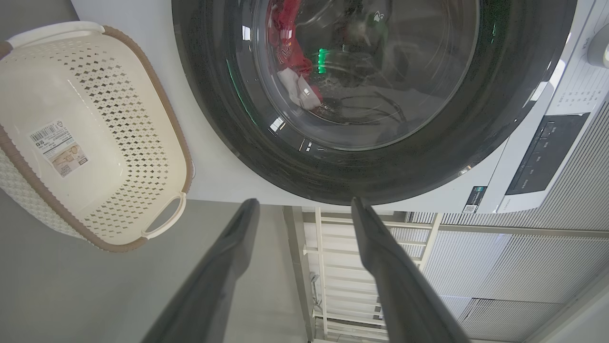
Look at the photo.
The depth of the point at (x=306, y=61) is 41.4 centimeters.
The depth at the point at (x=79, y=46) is 30.5 centimeters.
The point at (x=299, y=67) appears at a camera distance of 42.0 centimeters.
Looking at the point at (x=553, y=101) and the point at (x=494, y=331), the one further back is the point at (x=494, y=331).
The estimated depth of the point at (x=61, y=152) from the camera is 33.6 centimeters.
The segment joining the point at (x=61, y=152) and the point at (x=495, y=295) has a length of 246.8 centimeters.
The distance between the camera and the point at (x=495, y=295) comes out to 167.4 centimeters.
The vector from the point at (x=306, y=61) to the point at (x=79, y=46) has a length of 34.0 centimeters.
